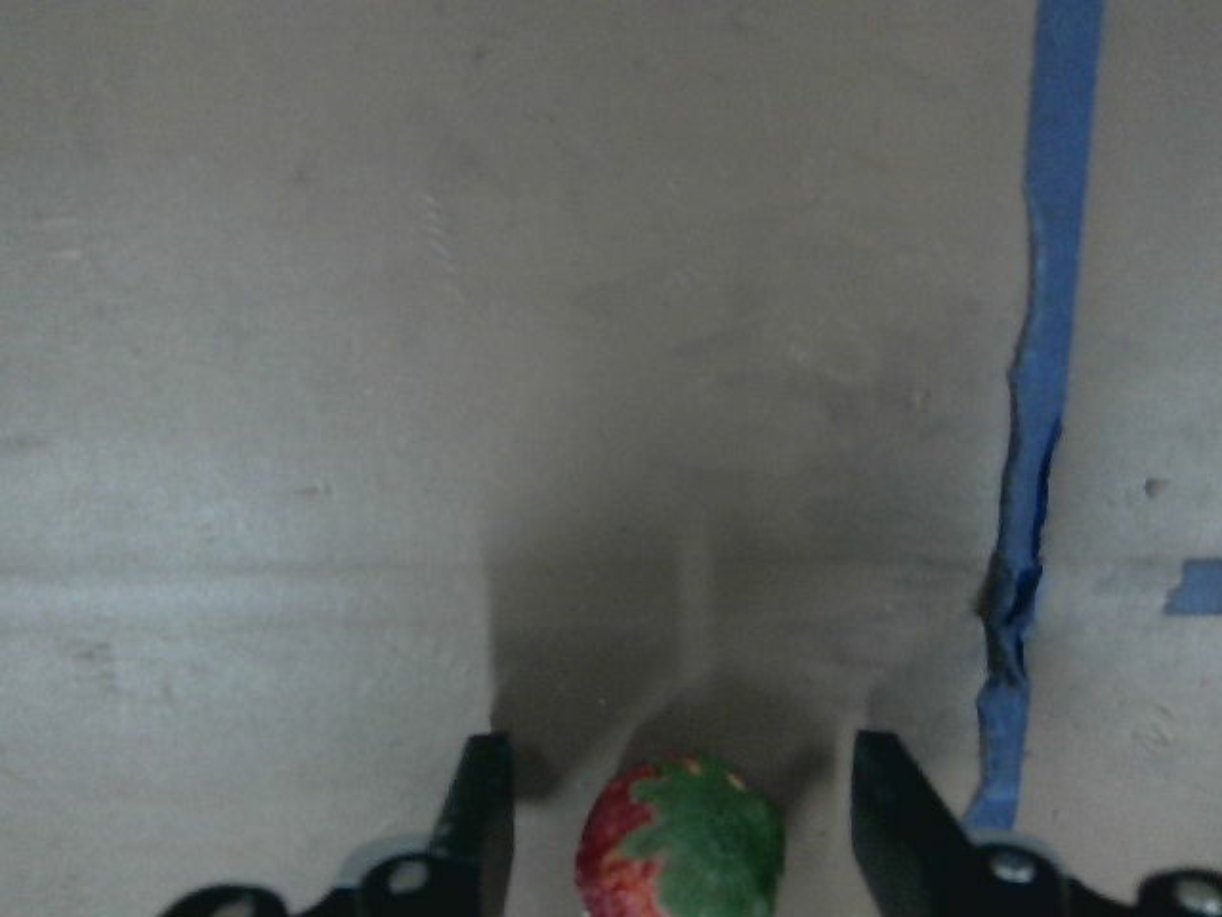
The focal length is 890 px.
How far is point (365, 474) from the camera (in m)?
0.141
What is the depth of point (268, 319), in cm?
13.5
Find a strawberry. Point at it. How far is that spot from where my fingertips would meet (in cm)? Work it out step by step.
Where the fingertips would meet: pixel (681, 780), depth ≈ 16.0 cm
Strawberry: pixel (680, 841), depth ≈ 13.1 cm
Forward = object depth - fingertip depth = 13.1 - 16.0 = -2.9 cm
Right of the fingertips ≈ -0.2 cm
Down from the fingertips ≈ -0.2 cm
Distance = √(forward² + right² + down²) = √((-2.9)² + (-0.2)² + (-0.2)²) = 2.9 cm
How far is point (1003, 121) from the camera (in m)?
0.132
